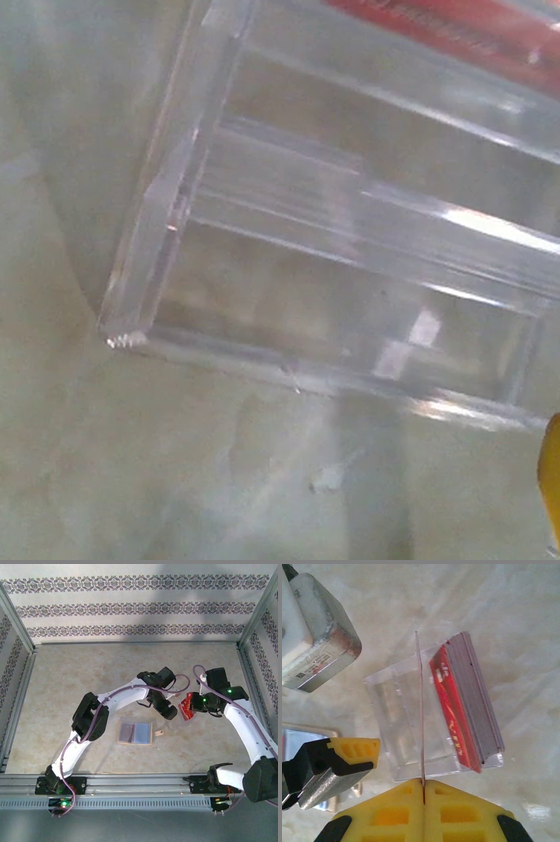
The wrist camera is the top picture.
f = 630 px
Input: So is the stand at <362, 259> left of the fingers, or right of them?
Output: right
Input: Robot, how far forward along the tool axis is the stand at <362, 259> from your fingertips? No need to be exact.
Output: 6 cm
